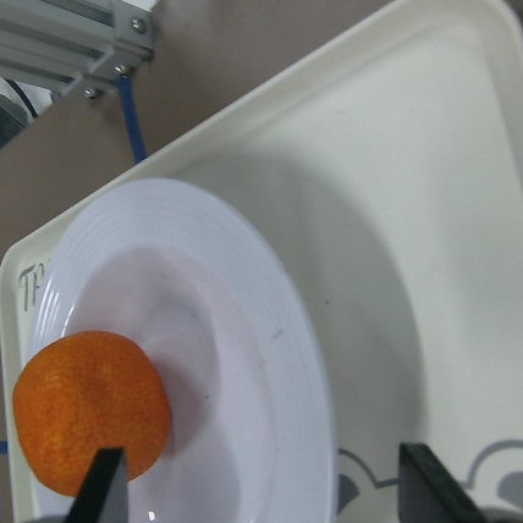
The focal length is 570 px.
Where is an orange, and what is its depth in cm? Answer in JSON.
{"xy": [88, 392], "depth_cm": 24.8}
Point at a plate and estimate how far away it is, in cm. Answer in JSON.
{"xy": [159, 264], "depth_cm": 27.9}
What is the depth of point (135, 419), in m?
0.26
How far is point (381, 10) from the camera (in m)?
0.21
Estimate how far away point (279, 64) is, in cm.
25.7
